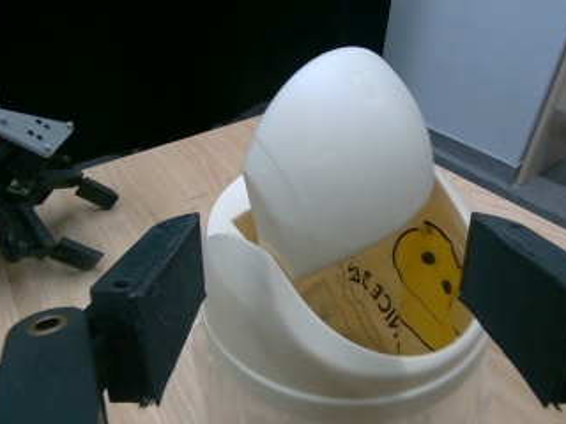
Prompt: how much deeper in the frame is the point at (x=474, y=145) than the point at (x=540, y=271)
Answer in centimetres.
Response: 151.9 cm.

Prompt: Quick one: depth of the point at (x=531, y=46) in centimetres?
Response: 126.3 cm.

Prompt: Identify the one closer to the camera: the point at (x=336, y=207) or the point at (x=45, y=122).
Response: The point at (x=336, y=207).

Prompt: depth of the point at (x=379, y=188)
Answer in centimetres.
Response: 12.7 cm.

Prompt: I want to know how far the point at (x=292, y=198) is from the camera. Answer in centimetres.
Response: 11.9 cm.

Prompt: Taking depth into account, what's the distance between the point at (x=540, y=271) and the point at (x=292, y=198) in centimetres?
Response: 6.9 cm.

